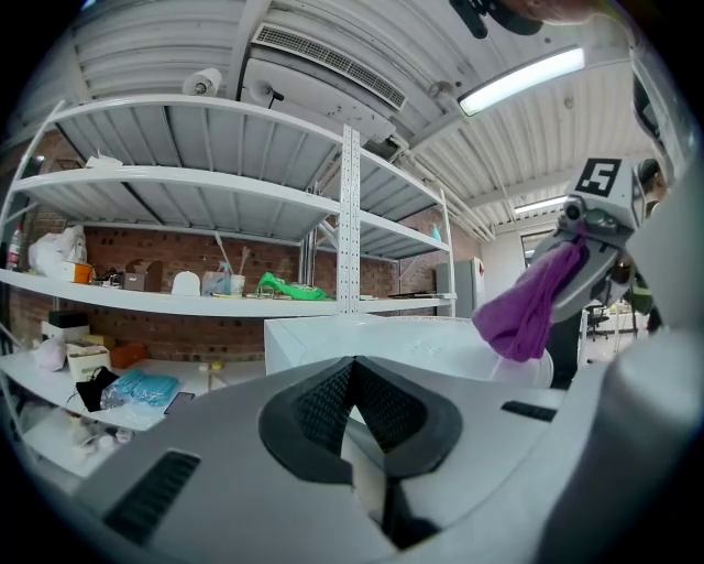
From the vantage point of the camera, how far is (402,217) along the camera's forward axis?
165.9 centimetres

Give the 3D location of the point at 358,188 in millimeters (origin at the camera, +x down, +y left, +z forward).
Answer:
(-438, -28, 759)

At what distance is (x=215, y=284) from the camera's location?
0.569m

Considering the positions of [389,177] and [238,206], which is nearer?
[238,206]

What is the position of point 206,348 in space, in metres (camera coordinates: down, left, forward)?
(0.465, 0.959, 0.833)

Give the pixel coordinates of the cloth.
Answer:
[531, 312]

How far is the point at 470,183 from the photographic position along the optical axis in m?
2.296

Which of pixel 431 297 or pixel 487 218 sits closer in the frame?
pixel 431 297

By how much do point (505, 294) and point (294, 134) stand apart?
1050 mm

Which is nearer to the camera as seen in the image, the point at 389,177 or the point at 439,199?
the point at 389,177

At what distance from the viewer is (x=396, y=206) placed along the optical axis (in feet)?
4.749

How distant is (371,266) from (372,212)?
0.543 meters

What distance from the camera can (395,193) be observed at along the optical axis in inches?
48.34

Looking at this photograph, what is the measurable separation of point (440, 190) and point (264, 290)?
159.5 cm

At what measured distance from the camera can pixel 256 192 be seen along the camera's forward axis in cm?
49.7

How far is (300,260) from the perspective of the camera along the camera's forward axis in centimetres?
115.9

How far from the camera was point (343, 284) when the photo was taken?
2.180 feet

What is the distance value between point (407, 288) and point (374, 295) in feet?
1.808

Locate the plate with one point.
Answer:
(472, 355)
